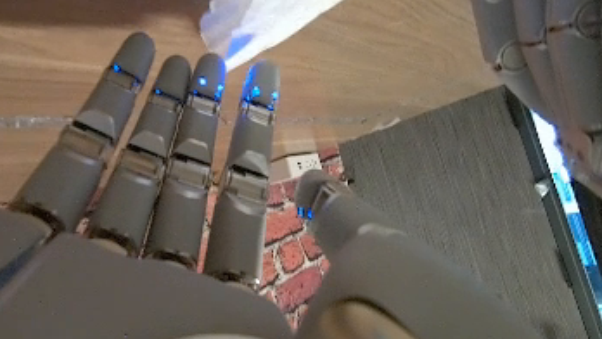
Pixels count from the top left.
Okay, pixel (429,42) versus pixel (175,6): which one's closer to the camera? pixel (175,6)
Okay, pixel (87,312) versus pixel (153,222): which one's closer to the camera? pixel (87,312)
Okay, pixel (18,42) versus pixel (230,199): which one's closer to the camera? pixel (230,199)
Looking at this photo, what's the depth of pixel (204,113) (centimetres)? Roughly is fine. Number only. 13
